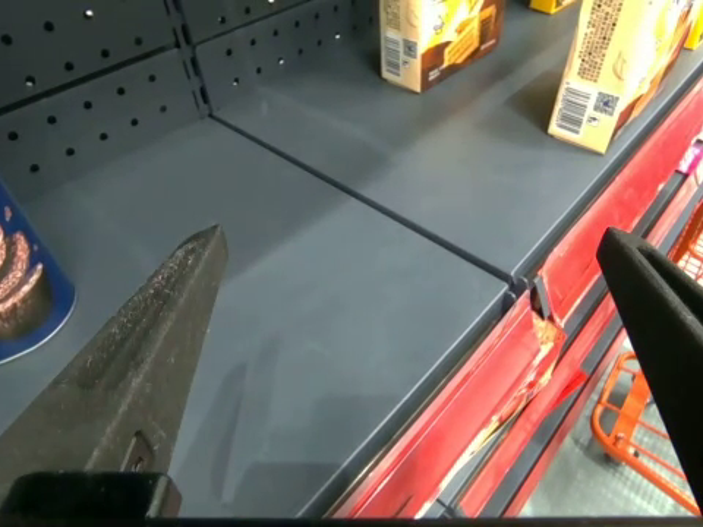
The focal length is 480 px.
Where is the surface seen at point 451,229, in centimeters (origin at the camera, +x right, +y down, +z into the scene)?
(6.4, -2.2, 30.1)

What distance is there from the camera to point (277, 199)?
324 mm

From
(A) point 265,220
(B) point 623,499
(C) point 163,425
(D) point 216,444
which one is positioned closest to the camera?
(C) point 163,425

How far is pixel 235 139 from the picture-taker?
1.226ft

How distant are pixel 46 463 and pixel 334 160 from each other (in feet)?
1.001

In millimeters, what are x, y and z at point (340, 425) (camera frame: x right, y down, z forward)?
(-5, 73, 214)

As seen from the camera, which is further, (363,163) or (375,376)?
(363,163)

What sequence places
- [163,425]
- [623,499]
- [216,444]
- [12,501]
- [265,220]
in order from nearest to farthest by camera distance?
[12,501] → [163,425] → [216,444] → [265,220] → [623,499]

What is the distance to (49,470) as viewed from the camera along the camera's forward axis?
0.065m

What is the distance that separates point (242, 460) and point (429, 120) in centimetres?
28.4

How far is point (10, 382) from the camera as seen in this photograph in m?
0.238

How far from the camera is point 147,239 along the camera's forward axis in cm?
29.6

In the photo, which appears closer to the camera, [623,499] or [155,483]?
[155,483]

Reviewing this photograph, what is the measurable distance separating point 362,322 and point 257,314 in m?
0.056

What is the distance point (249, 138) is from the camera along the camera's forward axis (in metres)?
0.375

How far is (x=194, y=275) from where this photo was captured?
104 mm

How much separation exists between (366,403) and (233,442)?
0.061 meters

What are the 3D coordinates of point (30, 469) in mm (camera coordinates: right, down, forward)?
(-43, 28, 65)

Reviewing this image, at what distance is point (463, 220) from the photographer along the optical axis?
307 mm

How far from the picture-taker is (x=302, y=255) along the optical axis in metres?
0.286

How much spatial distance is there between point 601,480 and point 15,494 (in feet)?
3.675

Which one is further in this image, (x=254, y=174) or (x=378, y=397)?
(x=254, y=174)

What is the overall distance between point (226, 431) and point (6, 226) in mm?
139
